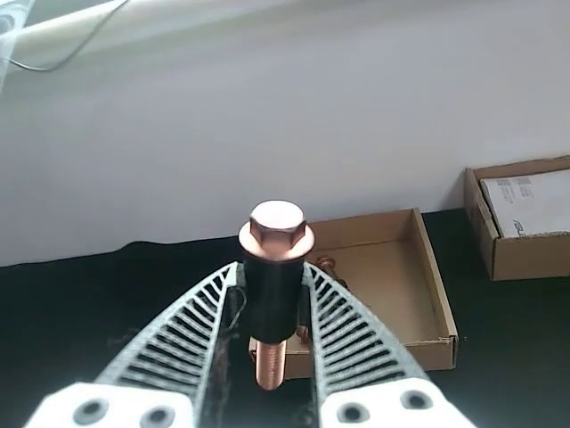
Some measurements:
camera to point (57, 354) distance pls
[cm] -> It's roughly 42.2 cm from the lens.
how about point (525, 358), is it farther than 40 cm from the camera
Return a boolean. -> False
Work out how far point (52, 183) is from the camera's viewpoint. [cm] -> It's about 47.3 cm away.
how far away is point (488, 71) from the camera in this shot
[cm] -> Close to 34.7 cm.
